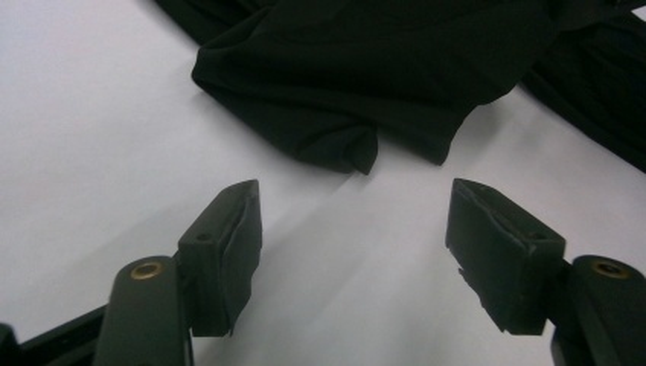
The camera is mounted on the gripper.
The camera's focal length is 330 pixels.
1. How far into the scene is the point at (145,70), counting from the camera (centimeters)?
About 14.9 centimeters.
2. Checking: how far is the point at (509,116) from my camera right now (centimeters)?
Close to 19.6 centimeters.
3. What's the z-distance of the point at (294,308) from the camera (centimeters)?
It's roughly 11.2 centimeters from the lens.
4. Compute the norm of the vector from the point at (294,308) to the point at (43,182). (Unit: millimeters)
roughly 98 millimeters
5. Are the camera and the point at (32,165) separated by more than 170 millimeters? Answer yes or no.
No
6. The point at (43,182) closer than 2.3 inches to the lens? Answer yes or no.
No
